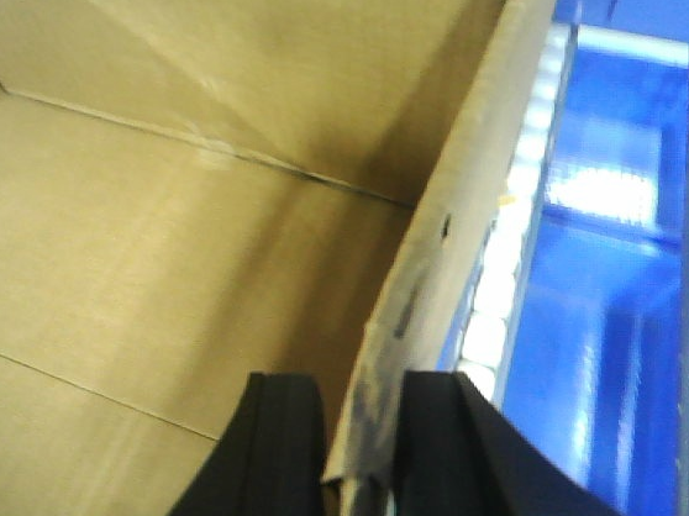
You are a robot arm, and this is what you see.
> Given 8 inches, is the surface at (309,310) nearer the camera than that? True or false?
false
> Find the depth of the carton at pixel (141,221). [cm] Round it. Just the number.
34
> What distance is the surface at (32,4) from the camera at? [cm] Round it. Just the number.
32
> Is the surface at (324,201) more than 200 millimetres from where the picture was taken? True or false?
true
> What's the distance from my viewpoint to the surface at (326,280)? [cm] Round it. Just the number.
32
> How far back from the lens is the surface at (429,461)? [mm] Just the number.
77
